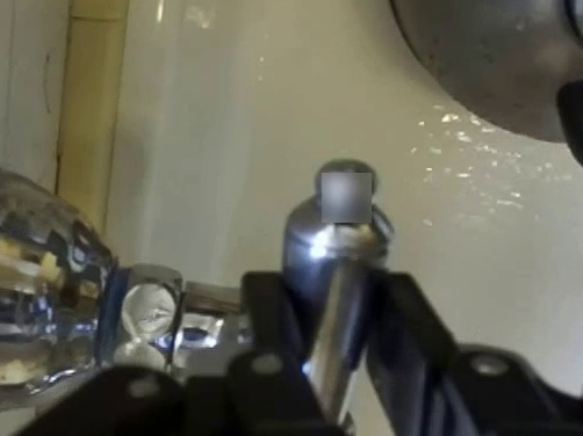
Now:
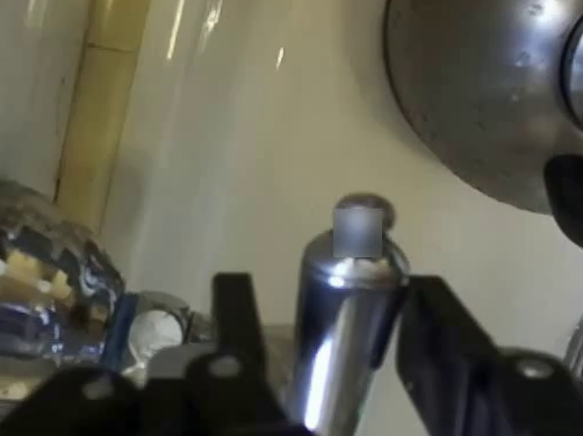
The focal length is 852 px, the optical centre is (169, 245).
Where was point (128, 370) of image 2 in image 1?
[133, 349]
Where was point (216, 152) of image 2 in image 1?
[225, 109]
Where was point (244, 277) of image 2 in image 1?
moved
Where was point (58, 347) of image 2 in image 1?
[52, 327]
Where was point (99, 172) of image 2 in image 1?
[99, 143]
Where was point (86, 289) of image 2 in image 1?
[75, 267]
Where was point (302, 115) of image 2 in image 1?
[309, 63]
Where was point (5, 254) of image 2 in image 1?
out of view
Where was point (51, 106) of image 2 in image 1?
[37, 84]
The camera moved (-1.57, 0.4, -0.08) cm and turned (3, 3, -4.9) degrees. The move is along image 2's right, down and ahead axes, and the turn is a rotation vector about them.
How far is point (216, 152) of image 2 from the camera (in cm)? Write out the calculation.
Same point in image 1: (225, 109)
Lens distortion: small
Corrected for the turn = (225, 109) rotated by (-3, -3, 4.9) degrees = (190, 158)
Parallax in x = 190 - 216 = -26 px
Pixels from centre = 190 - 169 = 21 px
Depth = (focal length × move right - pixels from centre × move ahead) / parallax = (852 × (-1.57) - 21 × (-0.08)) / (-26) = (-1337.64 - (-1.68)) / (-26) = -1335.96 / (-26) = 51.4 cm
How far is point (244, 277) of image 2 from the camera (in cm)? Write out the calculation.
Same point in image 1: it moved, so can't triangulate
Depth by eye ≈ 16.5 cm
